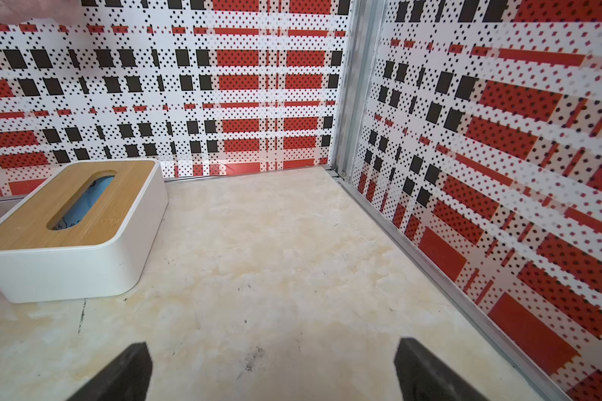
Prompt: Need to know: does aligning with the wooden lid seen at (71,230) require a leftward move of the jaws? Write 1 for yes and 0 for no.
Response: 1

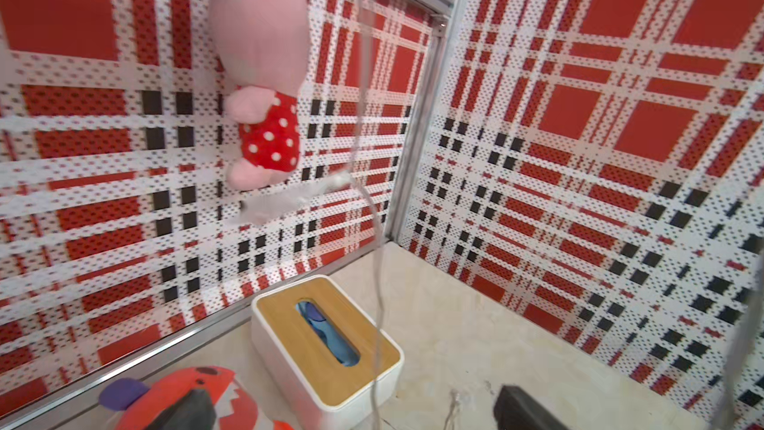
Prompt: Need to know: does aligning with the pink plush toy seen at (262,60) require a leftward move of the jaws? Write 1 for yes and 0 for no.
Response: 1

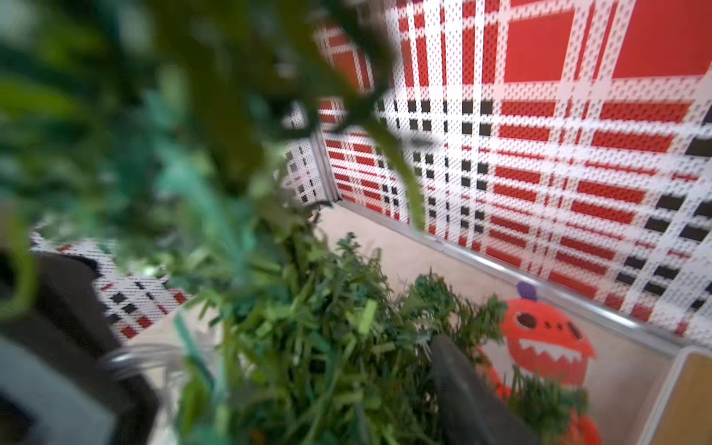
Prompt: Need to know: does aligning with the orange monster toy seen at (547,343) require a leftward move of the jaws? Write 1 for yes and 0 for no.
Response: 0

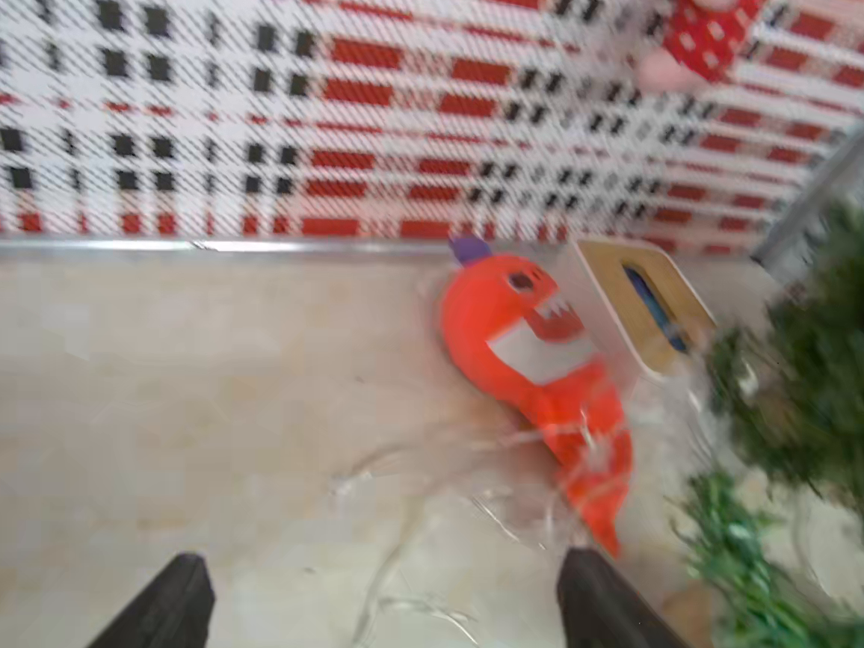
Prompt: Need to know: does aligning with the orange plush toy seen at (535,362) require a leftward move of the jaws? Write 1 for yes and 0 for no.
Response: 0

